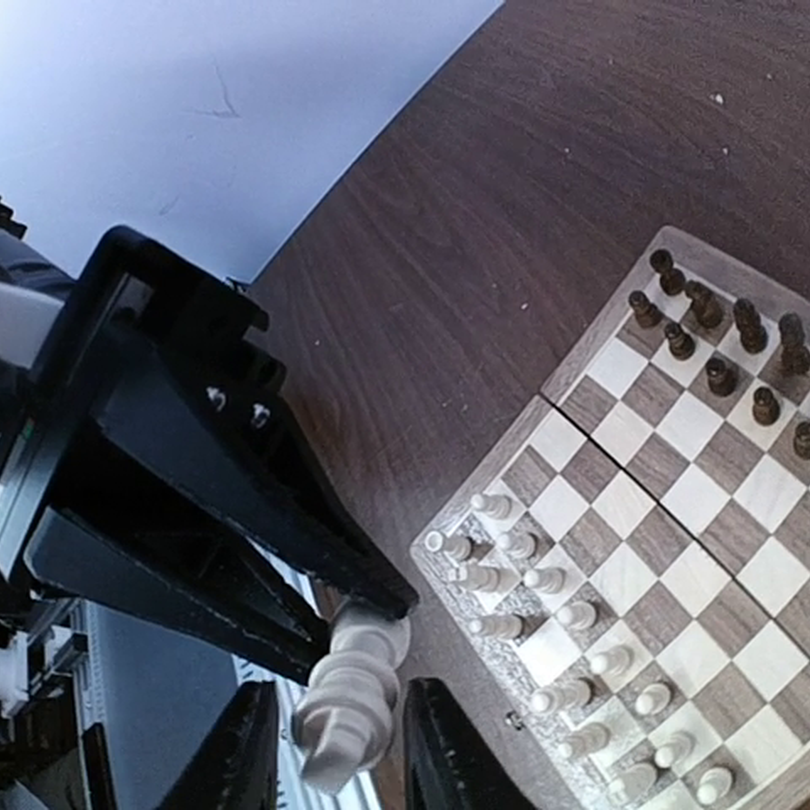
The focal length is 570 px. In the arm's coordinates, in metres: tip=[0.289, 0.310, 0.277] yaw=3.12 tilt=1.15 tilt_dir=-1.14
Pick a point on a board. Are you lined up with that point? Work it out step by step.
Board: at (712, 544)
Where the gripper would land if lowered vertically: (342, 707)
Gap right in the picture ≈ 0.039 m
Gap up in the picture ≈ 0.061 m
Picture right, in the arm's axes = (cos(yaw), sin(yaw)) = (cos(3.12), sin(3.12)) = (-1.000, 0.022)
Picture up, in the arm's axes = (-sin(yaw), cos(yaw)) = (-0.022, -1.000)
Move = gap right * picture right + gap up * picture up = 0.039 * (-1.000, 0.022) + 0.061 * (-0.022, -1.000) = (-0.040, -0.060) m
Target = tip + move = (0.289, 0.310) + (-0.040, -0.060) = (0.249, 0.250) m
Distance to move = sqrt((-0.040)^2 + (-0.060)^2) = 0.072 m
Lined up (within 0.02 m)? 0.072 >= 0.02, so no
